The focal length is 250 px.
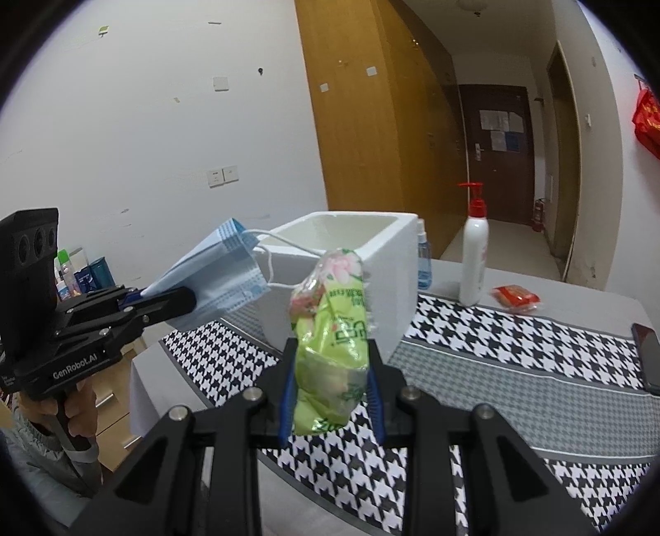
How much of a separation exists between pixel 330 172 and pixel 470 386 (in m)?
1.651

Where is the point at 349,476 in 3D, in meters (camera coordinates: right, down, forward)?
(0.017, 0.182, 0.183)

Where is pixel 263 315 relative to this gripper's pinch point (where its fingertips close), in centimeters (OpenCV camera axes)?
(-9.0, 1.0, 19.7)

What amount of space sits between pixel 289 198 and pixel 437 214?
4.243 feet

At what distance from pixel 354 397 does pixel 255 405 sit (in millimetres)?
36

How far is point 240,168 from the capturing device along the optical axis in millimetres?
1187

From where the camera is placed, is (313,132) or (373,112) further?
(313,132)

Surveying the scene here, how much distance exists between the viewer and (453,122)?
229.5 cm

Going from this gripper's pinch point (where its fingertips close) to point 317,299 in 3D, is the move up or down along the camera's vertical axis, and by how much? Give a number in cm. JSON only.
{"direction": "up", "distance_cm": 2.8}

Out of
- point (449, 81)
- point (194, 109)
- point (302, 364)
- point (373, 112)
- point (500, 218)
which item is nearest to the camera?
point (302, 364)

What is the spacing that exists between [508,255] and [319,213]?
2.511 meters

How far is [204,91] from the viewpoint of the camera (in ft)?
2.908

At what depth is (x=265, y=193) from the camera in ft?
4.426

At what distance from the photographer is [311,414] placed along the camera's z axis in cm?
9.6

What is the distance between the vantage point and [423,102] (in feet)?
4.862

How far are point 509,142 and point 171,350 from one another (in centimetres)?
402.6

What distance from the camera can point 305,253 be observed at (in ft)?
0.793

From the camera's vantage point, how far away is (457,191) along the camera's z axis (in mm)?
2595

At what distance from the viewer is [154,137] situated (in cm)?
78.9

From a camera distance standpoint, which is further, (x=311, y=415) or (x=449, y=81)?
(x=449, y=81)

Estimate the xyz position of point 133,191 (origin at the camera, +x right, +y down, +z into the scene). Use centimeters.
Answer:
(-84.5, -38.4, 78.8)

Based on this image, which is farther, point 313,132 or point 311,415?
point 313,132

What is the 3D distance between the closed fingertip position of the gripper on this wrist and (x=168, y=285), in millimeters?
114

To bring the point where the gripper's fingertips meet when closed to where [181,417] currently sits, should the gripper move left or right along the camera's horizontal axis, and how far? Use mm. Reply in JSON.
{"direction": "left", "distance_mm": 50}

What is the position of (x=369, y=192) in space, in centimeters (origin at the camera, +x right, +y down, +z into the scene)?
(24.8, -56.0, 153.5)

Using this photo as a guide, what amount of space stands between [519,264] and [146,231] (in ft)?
9.189

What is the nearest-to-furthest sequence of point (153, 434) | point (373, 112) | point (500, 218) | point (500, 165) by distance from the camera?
1. point (153, 434)
2. point (373, 112)
3. point (500, 165)
4. point (500, 218)
